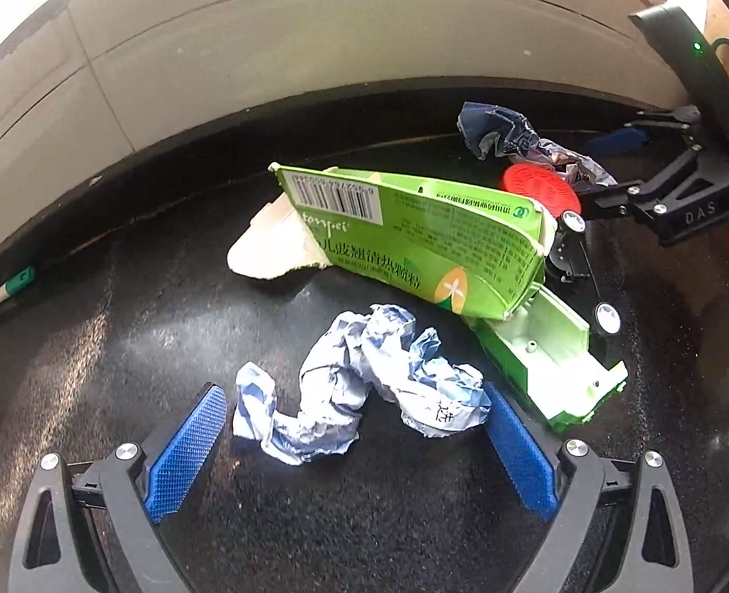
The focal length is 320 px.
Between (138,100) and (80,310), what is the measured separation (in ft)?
0.44

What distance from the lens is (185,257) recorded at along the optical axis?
15.4 centimetres

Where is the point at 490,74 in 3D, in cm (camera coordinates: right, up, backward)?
(9.5, 16.2, -17.8)

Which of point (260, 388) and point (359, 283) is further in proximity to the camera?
point (359, 283)

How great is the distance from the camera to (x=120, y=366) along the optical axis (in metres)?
0.12

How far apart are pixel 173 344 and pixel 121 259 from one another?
8.4 centimetres

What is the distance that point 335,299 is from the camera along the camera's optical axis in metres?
0.14

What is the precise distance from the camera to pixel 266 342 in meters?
0.13

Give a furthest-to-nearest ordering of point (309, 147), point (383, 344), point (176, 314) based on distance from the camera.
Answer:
point (309, 147) > point (176, 314) > point (383, 344)

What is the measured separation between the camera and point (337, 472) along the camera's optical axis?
0.341 feet

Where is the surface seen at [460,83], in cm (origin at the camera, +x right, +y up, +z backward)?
(6.7, 14.2, -17.1)

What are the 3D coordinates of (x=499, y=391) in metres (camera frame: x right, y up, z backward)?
(0.049, -0.034, -0.103)

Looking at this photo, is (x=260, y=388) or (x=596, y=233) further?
(x=596, y=233)

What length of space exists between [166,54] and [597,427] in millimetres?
284

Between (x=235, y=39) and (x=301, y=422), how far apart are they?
0.619 ft

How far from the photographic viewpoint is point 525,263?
0.264ft

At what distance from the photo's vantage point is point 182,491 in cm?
6.9

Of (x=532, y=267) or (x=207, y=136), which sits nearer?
(x=532, y=267)

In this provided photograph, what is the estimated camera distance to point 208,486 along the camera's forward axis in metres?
0.10

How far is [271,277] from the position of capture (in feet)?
0.44

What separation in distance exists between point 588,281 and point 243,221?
0.17m

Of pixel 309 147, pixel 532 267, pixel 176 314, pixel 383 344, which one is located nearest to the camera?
pixel 532 267

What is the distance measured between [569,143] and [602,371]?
0.719 ft
